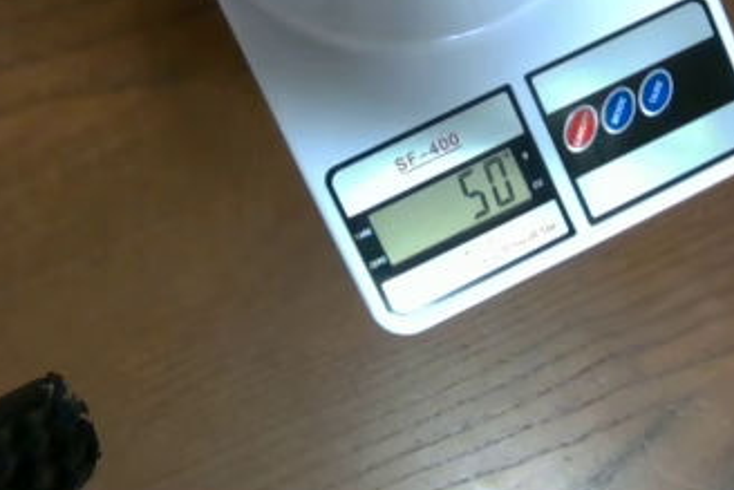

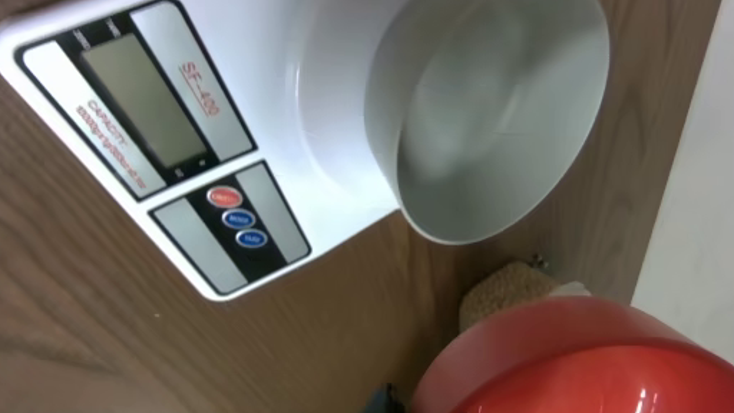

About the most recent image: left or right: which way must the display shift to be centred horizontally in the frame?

right

